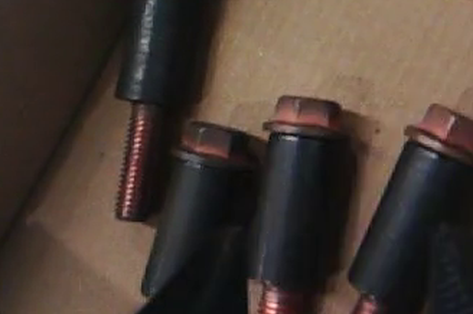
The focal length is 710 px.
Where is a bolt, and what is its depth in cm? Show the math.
Pixel: (433, 180)
Opposite edges: (357, 256), (421, 283)
Apparent size = sqrt((421 - 357)^2 + (283 - 256)^2) = 69 px
Physical size: about 1.5 cm
Depth = focal length * physical size / apparent size = 710 * 1.5 / 69 = 15.4 cm
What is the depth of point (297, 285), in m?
0.162
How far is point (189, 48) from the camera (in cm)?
19.3
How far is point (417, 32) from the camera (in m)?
0.174
